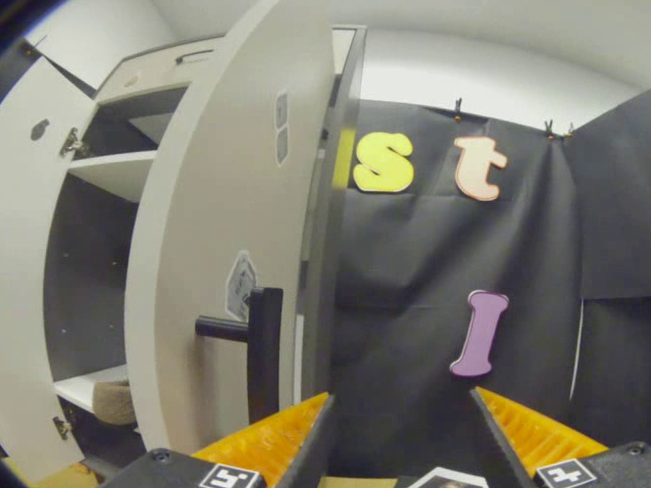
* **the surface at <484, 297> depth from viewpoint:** 802 mm
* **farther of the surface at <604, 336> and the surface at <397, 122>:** the surface at <397, 122>
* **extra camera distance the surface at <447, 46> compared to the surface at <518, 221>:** 351 mm
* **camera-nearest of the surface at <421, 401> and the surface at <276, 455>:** the surface at <276, 455>
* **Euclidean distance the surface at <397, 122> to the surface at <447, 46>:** 750 mm
